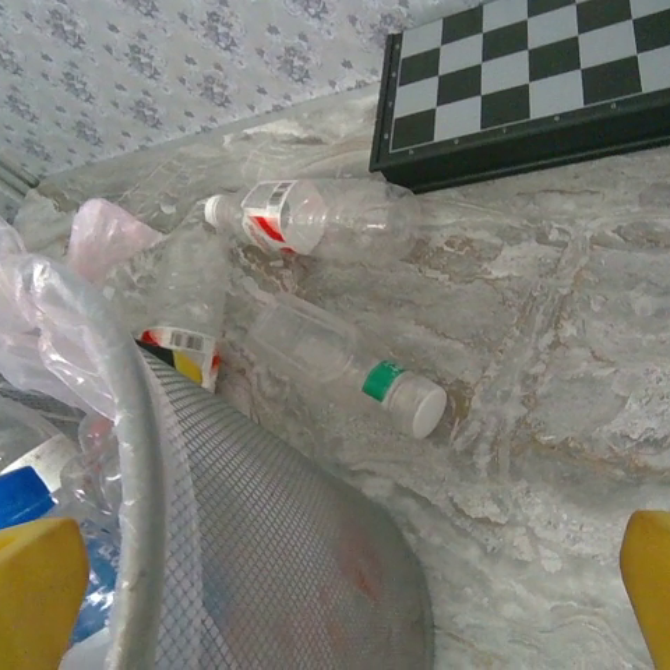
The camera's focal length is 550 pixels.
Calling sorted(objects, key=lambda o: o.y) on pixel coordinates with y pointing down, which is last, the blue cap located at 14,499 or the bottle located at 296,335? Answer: The blue cap.
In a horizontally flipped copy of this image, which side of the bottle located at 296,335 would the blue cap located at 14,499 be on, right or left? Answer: Right.
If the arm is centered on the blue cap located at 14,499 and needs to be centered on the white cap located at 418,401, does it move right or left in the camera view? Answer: Right.
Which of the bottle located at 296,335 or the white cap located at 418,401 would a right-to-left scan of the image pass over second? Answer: The bottle.
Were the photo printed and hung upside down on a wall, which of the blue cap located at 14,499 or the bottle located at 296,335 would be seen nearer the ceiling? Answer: The blue cap.
